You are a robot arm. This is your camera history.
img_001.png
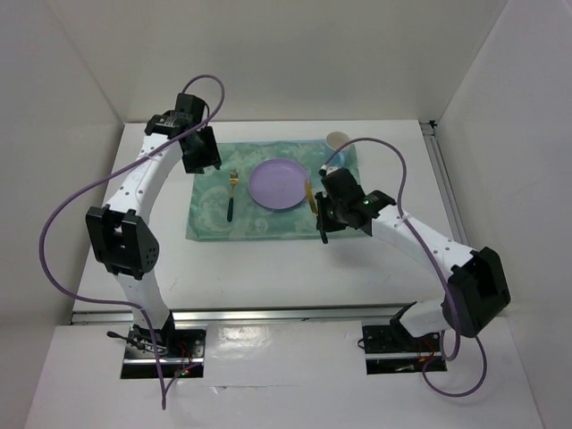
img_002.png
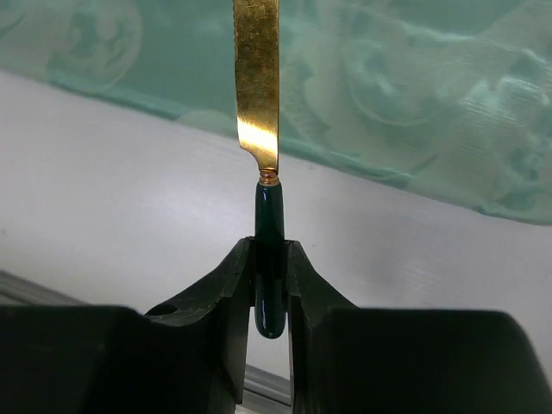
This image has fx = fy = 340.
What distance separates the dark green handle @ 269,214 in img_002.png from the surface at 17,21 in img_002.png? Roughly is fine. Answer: 275 millimeters
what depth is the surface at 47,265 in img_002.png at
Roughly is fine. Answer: 327 millimeters
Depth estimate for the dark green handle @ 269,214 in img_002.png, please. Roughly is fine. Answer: 132 millimeters
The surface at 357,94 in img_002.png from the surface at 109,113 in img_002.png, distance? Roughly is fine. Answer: 194 millimeters
